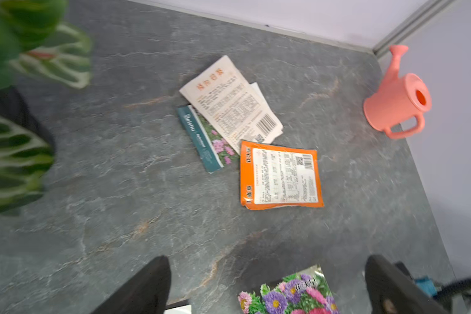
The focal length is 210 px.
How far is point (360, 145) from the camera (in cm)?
52.9
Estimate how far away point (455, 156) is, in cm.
57.5
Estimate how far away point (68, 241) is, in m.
0.251
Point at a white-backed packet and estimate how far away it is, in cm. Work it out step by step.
Position in the image: (230, 102)
Endpoints: (202, 72), (267, 143)
Size in pixels = √((267 - 202)² + (143 - 72)²) = 96 px
True size ≈ 16.8 cm
Depth = focal length × true size / size in pixels = 210 × 16.8 / 96 = 36.8 cm
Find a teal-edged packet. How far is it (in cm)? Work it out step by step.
Position in the image: (202, 140)
Endpoints: (194, 108), (224, 166)
Size in pixels = √((224 - 194)² + (166 - 108)²) = 65 px
True size ≈ 10.4 cm
Depth = focal length × true size / size in pixels = 210 × 10.4 / 65 = 33.6 cm
